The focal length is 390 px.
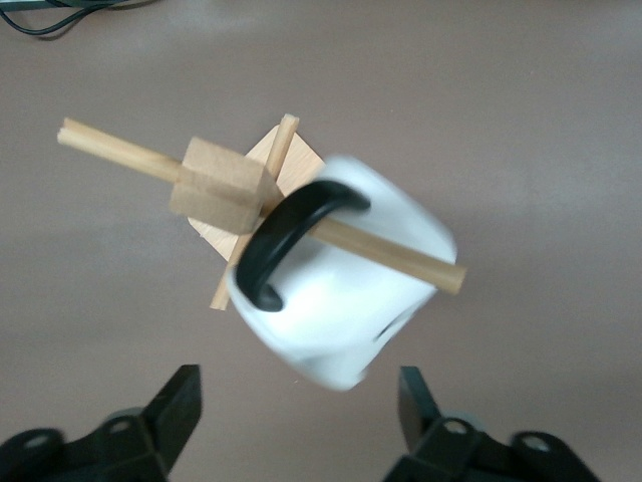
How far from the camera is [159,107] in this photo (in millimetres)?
456

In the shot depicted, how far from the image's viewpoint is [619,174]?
478 mm

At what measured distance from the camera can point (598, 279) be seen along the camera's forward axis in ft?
1.58

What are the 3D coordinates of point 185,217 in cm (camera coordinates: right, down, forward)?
(-16.5, -3.3, 46.1)

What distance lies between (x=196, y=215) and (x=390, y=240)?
2.88 inches

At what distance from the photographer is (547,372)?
482mm

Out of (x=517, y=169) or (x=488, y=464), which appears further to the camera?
(x=517, y=169)

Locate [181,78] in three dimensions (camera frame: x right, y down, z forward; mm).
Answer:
(-169, -196, 456)

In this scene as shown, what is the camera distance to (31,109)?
17.77 inches

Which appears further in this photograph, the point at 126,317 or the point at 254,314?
the point at 126,317

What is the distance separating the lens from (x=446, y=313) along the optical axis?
475mm

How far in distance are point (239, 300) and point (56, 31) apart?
0.49m

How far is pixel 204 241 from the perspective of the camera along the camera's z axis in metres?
0.46

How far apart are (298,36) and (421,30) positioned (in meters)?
0.15

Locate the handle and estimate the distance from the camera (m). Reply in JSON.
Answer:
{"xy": [286, 236], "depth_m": 0.128}

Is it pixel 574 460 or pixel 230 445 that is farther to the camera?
pixel 230 445

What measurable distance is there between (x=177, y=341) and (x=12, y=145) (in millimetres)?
300

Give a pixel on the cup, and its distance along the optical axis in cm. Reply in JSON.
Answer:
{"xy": [346, 302], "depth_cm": 17.0}

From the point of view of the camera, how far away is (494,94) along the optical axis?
0.47 metres
